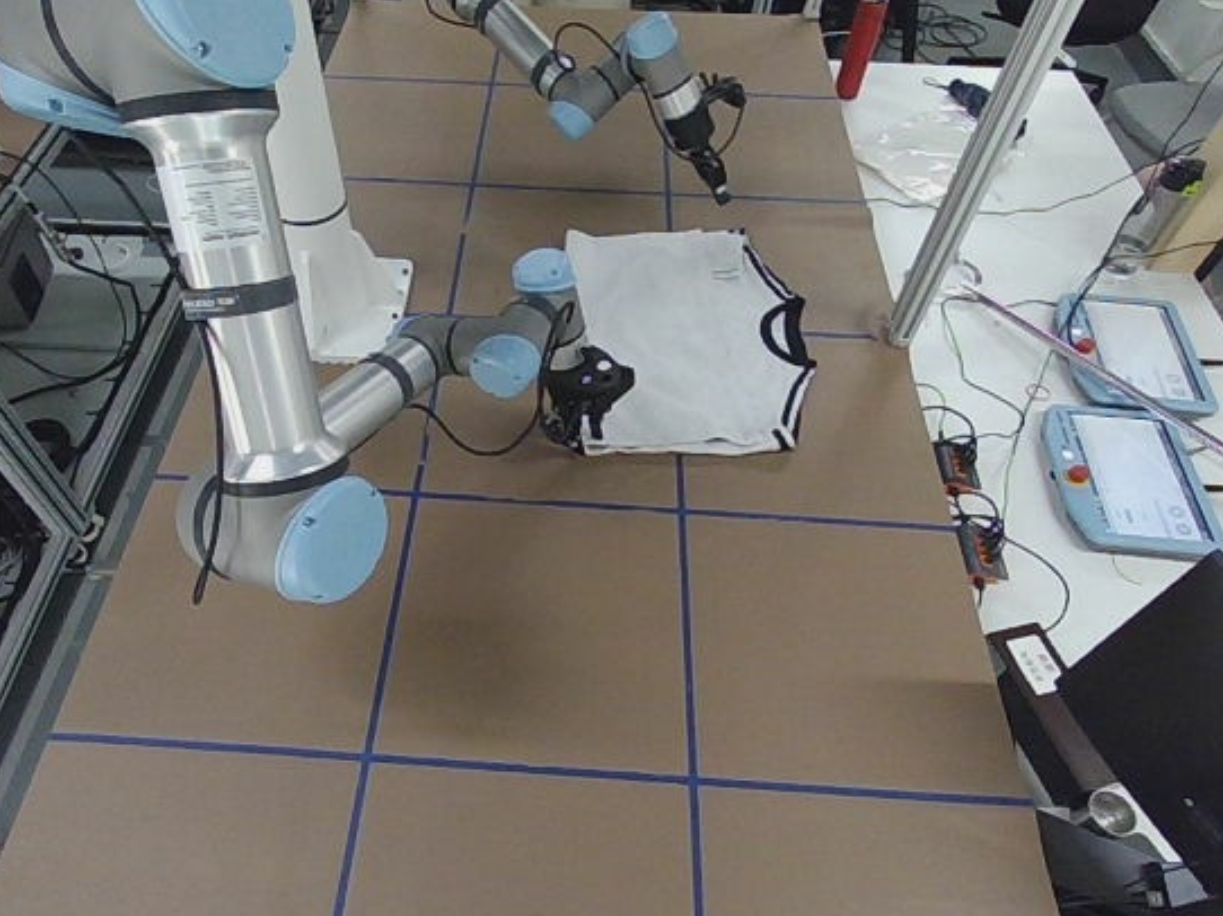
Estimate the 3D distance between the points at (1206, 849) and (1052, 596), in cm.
45.3
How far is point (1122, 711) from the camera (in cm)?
92.9
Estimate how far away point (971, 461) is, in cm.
137.6
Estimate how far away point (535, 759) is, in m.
1.02
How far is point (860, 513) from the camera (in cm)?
123.7
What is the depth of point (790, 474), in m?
1.28
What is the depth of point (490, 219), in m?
1.65
